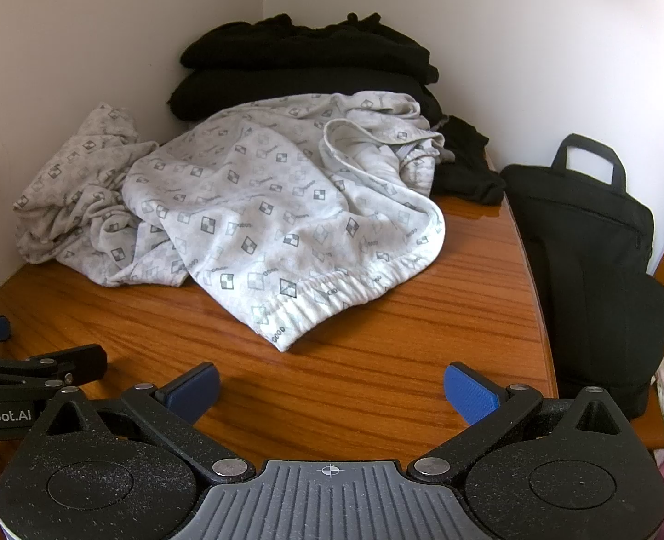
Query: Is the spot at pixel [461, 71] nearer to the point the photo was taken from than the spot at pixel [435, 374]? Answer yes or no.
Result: No.
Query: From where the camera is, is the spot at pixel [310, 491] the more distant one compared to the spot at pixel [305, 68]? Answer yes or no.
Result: No.
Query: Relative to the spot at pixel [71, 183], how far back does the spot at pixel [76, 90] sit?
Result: ~38mm.
